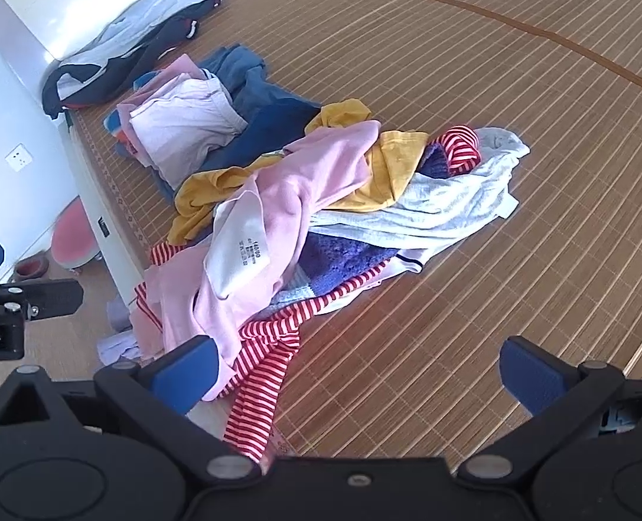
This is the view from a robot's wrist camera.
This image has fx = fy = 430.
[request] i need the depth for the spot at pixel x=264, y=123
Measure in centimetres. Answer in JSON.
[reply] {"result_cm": 69.2}
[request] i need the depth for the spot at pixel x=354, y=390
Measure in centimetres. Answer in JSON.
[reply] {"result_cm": 48.9}
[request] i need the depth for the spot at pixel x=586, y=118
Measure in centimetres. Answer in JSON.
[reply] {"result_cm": 56.9}
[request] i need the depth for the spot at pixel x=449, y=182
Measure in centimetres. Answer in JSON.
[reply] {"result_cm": 52.6}
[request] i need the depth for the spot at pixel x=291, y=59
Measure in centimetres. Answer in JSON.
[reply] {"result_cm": 83.1}
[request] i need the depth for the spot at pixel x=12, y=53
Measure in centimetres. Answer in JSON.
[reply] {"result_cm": 99.1}
